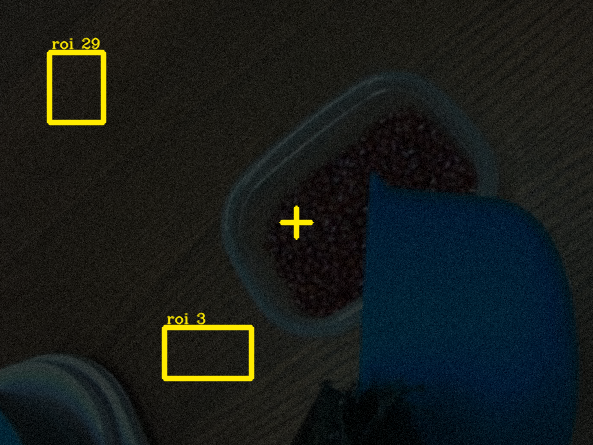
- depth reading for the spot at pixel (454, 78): 15.0 inches
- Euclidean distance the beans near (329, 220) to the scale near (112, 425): 8.4 inches
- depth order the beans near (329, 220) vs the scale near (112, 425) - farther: the scale
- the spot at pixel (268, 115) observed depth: 17.1 inches
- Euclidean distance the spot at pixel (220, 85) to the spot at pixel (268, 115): 2.1 inches
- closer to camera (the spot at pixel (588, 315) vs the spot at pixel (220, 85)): the spot at pixel (588, 315)
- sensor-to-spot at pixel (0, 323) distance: 19.7 inches
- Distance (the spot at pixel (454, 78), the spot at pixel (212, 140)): 7.6 inches
